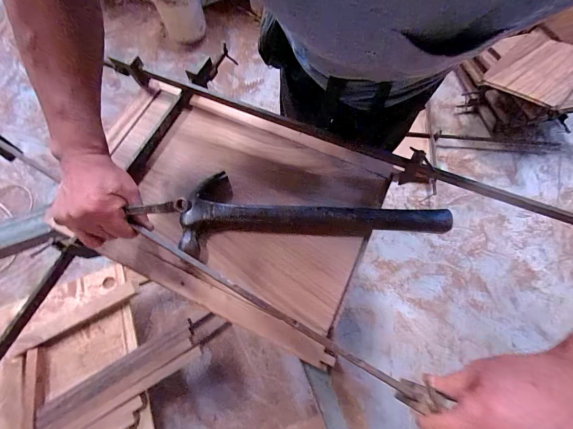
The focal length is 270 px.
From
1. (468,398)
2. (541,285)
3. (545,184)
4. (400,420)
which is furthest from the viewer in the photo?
(545,184)

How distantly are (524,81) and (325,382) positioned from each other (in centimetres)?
142.5

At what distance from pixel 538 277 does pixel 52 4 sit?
5.298ft

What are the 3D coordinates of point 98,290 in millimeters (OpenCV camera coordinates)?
(-653, 262, 941)

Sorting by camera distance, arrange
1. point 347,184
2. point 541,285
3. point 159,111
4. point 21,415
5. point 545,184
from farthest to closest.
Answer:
point 545,184 → point 541,285 → point 21,415 → point 159,111 → point 347,184

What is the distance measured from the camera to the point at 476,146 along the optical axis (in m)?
1.296

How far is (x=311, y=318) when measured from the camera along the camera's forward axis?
1.282ft

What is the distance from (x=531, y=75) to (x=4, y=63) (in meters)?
2.547

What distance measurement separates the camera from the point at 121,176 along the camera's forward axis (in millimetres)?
350

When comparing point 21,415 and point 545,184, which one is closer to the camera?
point 21,415

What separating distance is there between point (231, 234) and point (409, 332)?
0.949 meters

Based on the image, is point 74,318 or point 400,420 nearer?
point 74,318

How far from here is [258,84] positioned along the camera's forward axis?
1.442 metres

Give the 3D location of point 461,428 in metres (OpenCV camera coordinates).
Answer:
(0.151, 0.184, 0.233)

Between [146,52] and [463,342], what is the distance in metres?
2.075

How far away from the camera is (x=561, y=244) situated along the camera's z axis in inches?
45.70

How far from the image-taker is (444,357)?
1.031 metres

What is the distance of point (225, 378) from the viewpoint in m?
1.005

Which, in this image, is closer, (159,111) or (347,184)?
(347,184)

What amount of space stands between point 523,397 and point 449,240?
1088 mm

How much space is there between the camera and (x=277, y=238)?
1.432ft

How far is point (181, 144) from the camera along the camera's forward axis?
49.4 cm

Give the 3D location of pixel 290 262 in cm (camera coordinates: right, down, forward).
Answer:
(0.7, 7.6, 42.4)
